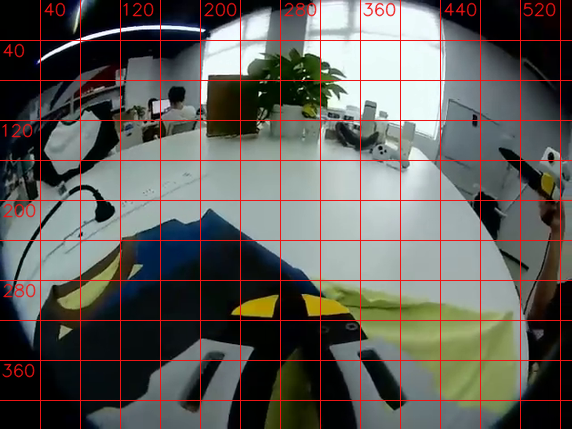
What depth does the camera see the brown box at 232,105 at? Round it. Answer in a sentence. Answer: Looking through the camera, the brown box at 232,105 is about 24 inches away.
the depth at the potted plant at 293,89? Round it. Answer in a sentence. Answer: From where the picture was taken, the potted plant at 293,89 is about 23 inches away.
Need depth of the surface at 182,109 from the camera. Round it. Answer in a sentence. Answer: The camera is separated from the surface at 182,109 by 71 inches.
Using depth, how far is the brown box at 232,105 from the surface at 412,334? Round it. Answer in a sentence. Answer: Measured point to point, the brown box at 232,105 and the surface at 412,334 are 31 inches apart.
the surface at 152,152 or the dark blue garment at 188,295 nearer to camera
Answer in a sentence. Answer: Of the two, the surface at 152,152 and the dark blue garment at 188,295, the one nearest the camera is the dark blue garment at 188,295.
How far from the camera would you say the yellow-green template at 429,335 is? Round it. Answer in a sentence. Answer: From where the picture was taken, the yellow-green template at 429,335 is about 4 inches away.
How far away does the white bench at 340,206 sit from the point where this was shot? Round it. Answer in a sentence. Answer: Looking through the camera, the white bench at 340,206 is about 10 inches away.
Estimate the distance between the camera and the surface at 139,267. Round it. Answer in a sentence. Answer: The surface at 139,267 lies at roughly 5 inches from the camera.
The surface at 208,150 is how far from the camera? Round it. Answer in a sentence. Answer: From where the picture was taken, the surface at 208,150 is about 18 inches away.
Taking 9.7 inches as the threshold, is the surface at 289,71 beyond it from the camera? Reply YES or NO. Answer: YES
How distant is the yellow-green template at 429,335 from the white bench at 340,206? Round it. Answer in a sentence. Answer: The straight-line distance between the white bench at 340,206 and the yellow-green template at 429,335 is 8 inches.
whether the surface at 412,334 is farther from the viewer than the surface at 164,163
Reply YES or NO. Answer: NO
